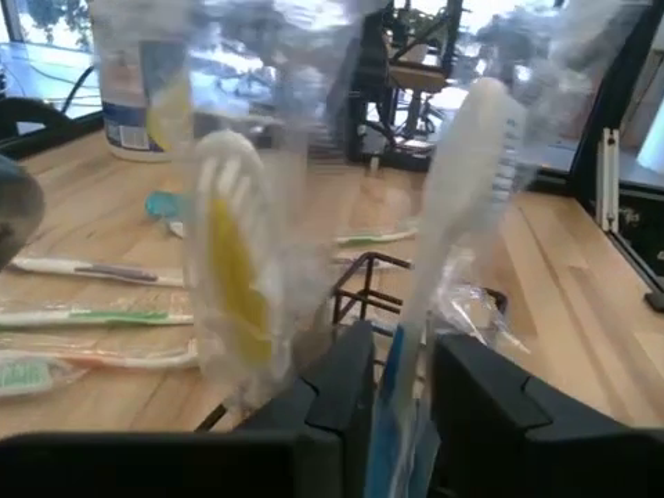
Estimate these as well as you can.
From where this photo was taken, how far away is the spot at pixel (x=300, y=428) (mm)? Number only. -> 58
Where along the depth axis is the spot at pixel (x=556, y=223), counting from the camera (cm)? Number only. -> 55.9
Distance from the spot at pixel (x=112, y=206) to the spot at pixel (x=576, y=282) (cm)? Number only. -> 47.4
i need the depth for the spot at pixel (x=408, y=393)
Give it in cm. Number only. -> 10.7
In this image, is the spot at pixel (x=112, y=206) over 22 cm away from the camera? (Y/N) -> Y
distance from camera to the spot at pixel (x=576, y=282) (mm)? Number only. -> 428
